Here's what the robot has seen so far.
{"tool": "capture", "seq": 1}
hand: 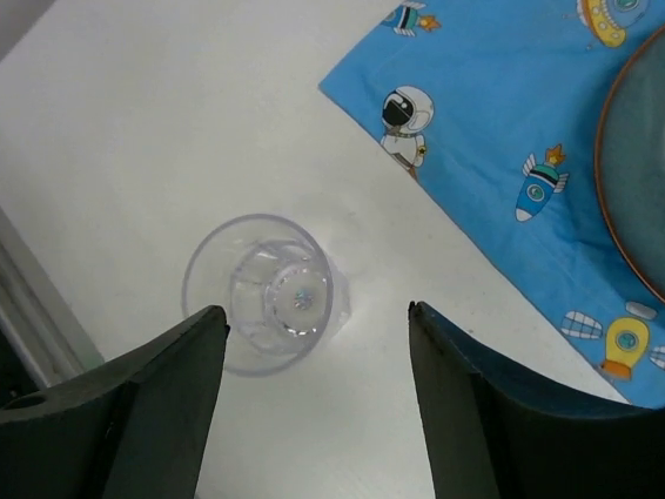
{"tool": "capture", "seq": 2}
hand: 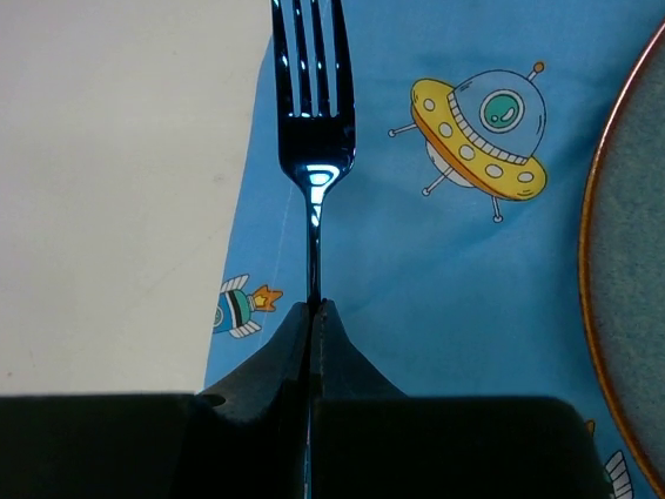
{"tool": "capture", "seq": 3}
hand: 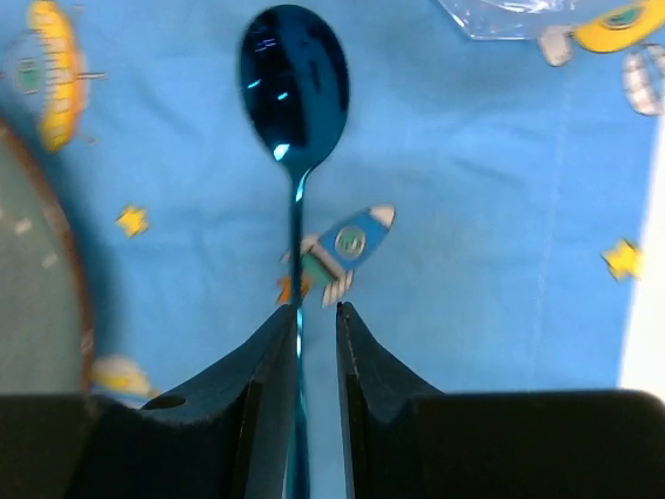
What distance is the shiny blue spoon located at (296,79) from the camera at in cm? 16 cm
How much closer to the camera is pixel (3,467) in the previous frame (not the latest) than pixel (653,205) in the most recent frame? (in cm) 12 cm
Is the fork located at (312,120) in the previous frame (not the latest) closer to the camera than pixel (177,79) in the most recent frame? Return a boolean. true
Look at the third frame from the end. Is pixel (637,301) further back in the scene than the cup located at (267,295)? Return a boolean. false
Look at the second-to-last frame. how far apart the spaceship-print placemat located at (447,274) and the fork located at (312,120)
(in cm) 7 cm
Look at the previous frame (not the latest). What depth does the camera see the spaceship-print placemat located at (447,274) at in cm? 17 cm
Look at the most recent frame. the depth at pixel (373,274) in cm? 18 cm
